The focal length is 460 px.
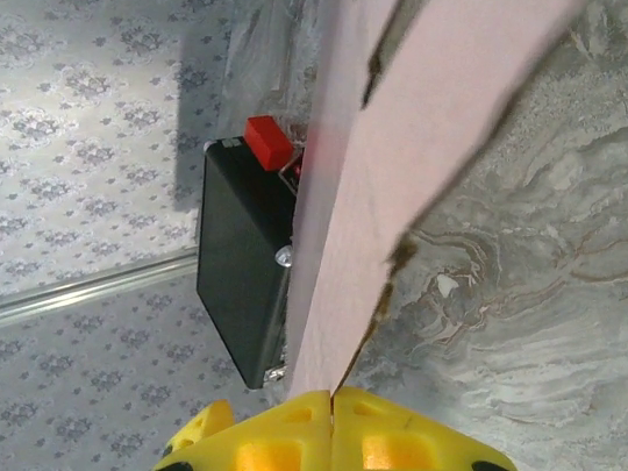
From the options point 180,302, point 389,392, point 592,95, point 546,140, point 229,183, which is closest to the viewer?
point 592,95

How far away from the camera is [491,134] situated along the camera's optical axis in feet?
0.96

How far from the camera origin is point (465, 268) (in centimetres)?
33.8

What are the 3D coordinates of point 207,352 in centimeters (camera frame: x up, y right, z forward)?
(-22.3, -20.1, 86.2)

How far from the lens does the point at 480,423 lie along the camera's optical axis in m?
0.36

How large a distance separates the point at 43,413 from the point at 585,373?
78.3 cm

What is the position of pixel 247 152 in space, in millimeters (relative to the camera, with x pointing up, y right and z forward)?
(98, -79, 544)

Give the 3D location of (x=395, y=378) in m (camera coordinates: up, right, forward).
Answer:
(-0.143, 0.082, 0.448)

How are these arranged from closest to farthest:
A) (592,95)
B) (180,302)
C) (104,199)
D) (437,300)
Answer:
(592,95) → (437,300) → (104,199) → (180,302)

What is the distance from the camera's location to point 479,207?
0.31m

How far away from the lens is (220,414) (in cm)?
26.6

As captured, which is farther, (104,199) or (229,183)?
(104,199)

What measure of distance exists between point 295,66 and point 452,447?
17.66 inches

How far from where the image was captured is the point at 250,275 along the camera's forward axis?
528 millimetres

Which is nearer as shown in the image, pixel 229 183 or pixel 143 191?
pixel 229 183

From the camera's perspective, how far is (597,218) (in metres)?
0.25

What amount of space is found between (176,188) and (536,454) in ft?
2.18

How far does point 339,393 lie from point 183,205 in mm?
792

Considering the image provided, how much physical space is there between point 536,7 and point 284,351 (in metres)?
0.47

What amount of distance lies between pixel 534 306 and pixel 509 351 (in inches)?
1.78

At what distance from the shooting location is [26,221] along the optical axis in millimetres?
690

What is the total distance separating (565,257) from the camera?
268 millimetres

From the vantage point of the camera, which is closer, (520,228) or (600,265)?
(600,265)
